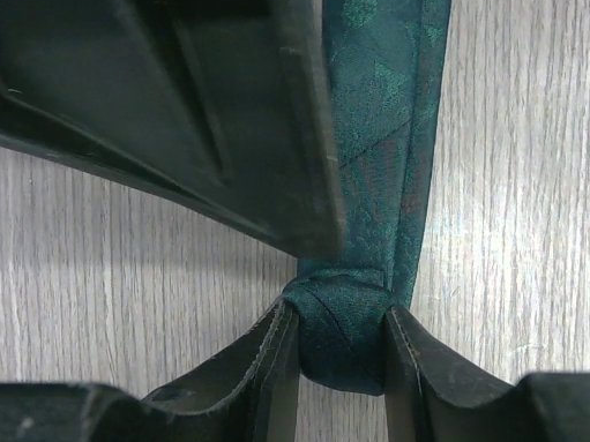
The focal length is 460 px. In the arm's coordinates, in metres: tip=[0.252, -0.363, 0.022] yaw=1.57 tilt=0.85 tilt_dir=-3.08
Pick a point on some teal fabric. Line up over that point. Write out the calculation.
Teal fabric: at (385, 19)
Where the gripper would land: (340, 308)
Offset right in the picture ≈ 0.015 m
Offset up in the picture ≈ 0.092 m
Picture right, in the arm's axes = (cos(yaw), sin(yaw)) = (cos(1.57), sin(1.57)) = (0.001, 1.000)
Picture up, in the arm's axes = (-sin(yaw), cos(yaw)) = (-1.000, 0.001)
Move = offset right × picture right + offset up × picture up = 0.015 × (0.001, 1.000) + 0.092 × (-1.000, 0.001) = (-0.092, 0.015) m
New position = tip + move = (0.252, -0.363) + (-0.092, 0.015) = (0.160, -0.348) m
Distance to move = √((-0.092)² + 0.015²) = 0.093 m
Lined up before the move (within 0.02 m)? 0.093 ≥ 0.02, so no
